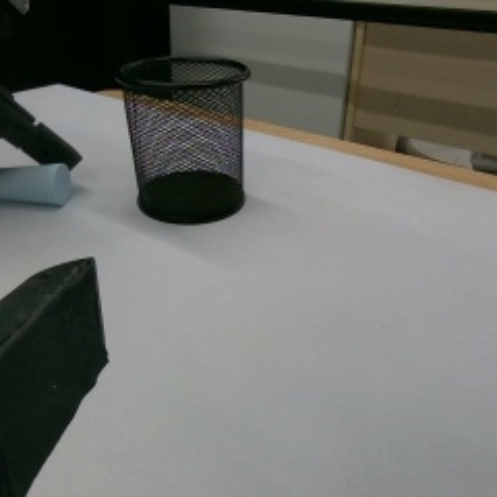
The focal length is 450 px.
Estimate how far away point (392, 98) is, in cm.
143.1
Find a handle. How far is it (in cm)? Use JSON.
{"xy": [30, 183], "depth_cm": 33.1}
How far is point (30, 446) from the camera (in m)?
0.066
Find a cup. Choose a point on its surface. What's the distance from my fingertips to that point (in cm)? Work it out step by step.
Where the fingertips would meet: pixel (297, 274), depth: about 11.2 cm
Cup: pixel (181, 90), depth: about 27.0 cm
Forward = object depth - fingertip depth = 27.0 - 11.2 = 15.8 cm
Right of the fingertips: about -5.7 cm
Down from the fingertips: about -10.1 cm
Total distance = sqrt(forward^2 + right^2 + down^2) = sqrt(15.8^2 + (-5.7)^2 + (-10.1)^2) = 19.6 cm
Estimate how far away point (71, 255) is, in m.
0.282
